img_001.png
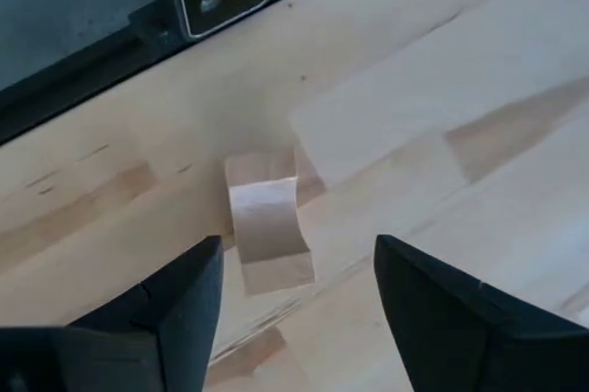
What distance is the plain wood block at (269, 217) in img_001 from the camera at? approximately 0.169 metres
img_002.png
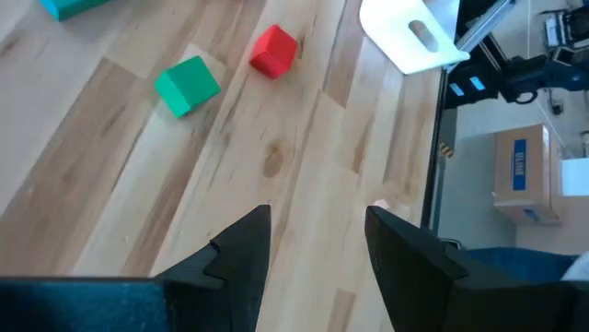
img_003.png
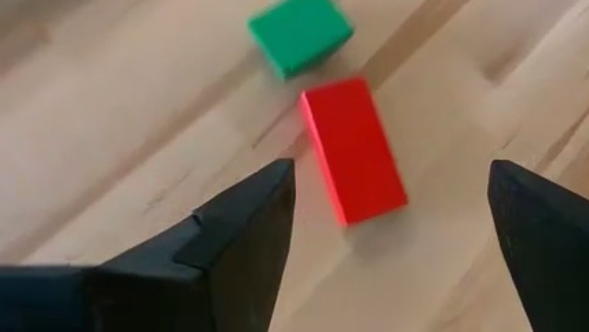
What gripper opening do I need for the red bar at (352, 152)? approximately 0.031 metres
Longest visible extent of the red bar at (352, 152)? approximately 0.060 metres
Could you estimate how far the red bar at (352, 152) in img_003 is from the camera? approximately 0.193 metres
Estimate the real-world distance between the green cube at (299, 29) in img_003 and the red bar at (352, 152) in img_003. approximately 0.058 metres
